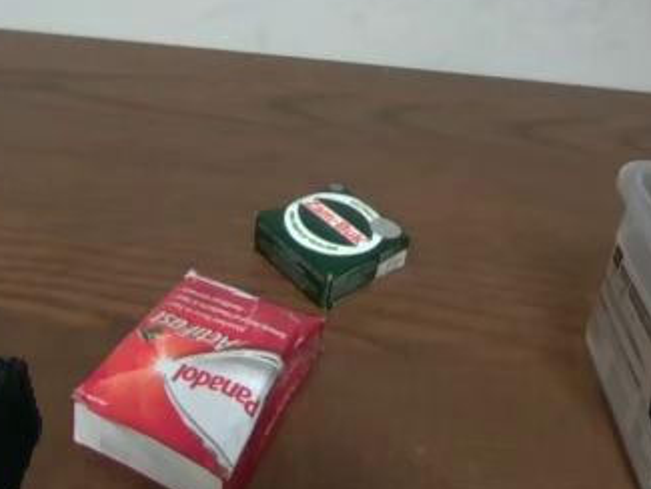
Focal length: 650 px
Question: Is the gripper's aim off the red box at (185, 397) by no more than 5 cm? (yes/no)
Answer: No

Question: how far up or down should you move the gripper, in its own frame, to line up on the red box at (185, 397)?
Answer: 11.8 cm down

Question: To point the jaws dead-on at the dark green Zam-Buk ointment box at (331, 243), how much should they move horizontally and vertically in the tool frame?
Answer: 0.1 cm right, 12.2 cm down

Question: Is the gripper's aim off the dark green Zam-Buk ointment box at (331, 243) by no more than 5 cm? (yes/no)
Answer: No

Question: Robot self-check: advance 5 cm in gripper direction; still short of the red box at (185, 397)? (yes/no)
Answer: Yes

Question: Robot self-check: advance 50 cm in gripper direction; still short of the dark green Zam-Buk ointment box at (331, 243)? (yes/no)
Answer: No

